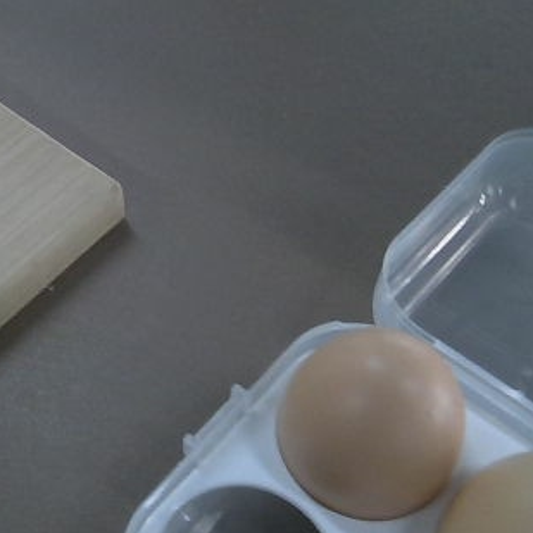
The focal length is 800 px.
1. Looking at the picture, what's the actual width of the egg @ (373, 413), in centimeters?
4.1 cm.
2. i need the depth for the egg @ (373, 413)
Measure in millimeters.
177 mm.
